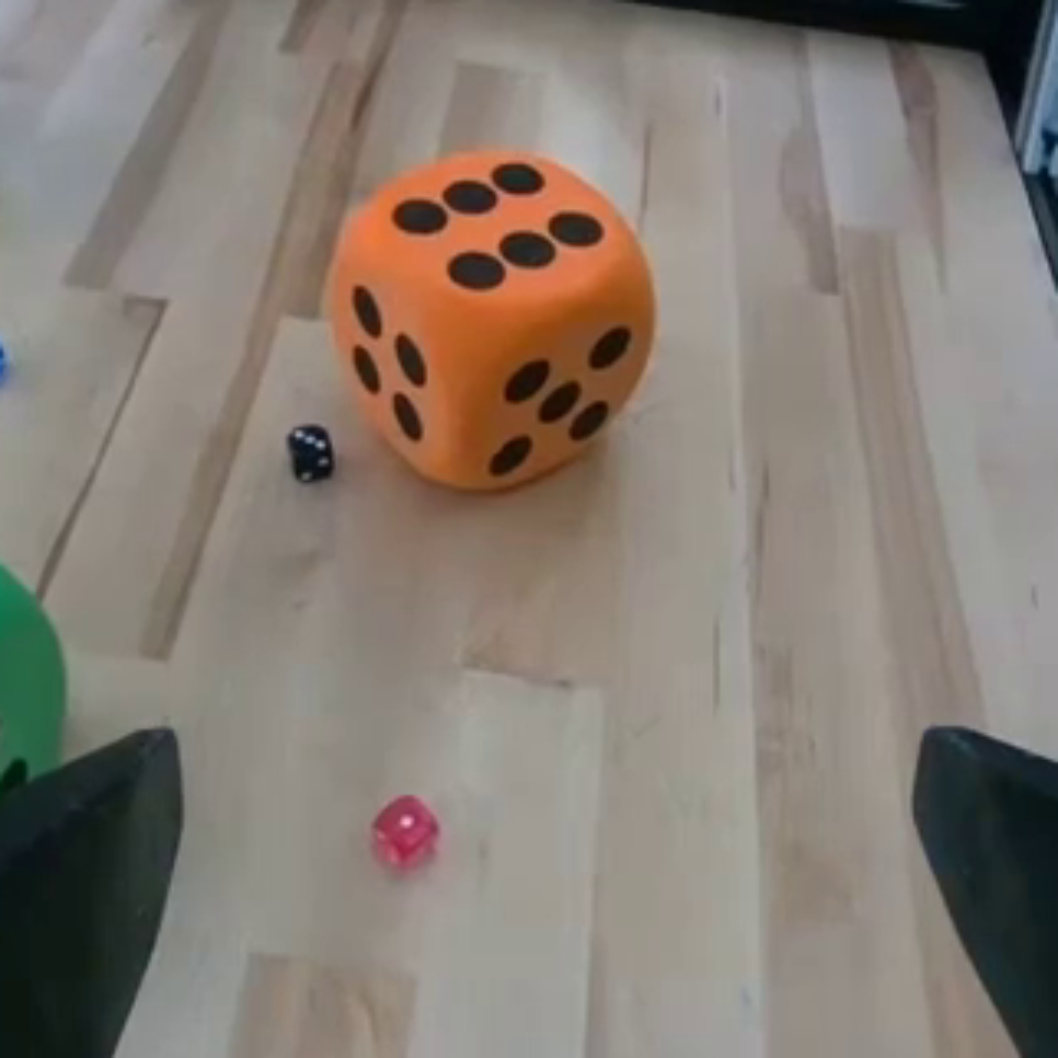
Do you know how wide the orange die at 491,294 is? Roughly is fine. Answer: 0.10 metres
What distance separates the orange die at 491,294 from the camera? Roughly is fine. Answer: 0.30 metres
